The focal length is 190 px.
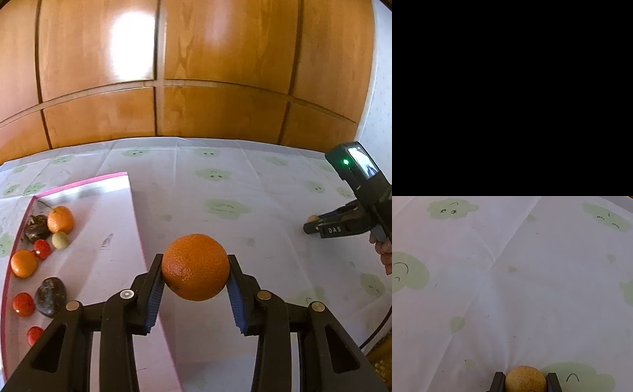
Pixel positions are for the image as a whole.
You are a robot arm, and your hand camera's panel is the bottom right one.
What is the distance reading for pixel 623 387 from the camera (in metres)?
0.11

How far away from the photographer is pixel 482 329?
12.8cm

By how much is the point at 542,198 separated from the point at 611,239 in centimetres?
9.5

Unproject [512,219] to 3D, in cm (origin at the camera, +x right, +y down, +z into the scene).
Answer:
(-0.1, -7.8, 18.6)

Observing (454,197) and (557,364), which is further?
(454,197)

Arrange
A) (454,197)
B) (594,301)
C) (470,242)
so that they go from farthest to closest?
(454,197)
(470,242)
(594,301)

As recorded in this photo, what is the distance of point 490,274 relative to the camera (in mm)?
151

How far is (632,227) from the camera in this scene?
0.658ft

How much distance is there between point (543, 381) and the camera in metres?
0.10

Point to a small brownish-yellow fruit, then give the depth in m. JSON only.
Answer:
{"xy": [526, 387], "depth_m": 0.096}

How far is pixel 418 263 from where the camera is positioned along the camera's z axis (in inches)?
6.17

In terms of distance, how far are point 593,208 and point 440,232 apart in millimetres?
185

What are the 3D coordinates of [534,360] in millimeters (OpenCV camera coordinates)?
(15, 44, 119)

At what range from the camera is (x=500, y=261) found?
158 mm

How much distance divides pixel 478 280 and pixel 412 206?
162 millimetres

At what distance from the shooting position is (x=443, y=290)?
143mm

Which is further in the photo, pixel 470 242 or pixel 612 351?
pixel 470 242

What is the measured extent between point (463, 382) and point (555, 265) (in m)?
0.12
